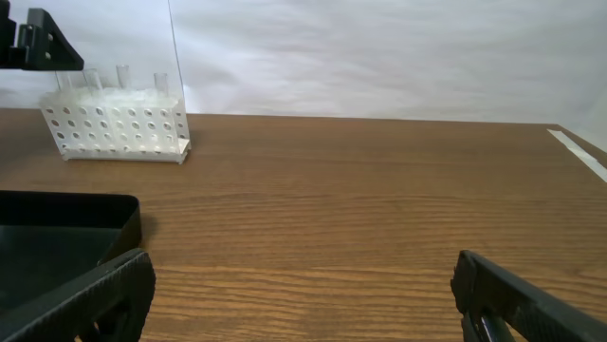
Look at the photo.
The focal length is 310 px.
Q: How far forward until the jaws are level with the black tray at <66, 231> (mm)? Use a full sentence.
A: Along the tool axis, the black tray at <66, 231> sits beyond the tool tip by 155 mm.
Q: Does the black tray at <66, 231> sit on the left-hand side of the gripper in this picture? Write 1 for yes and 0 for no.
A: 1
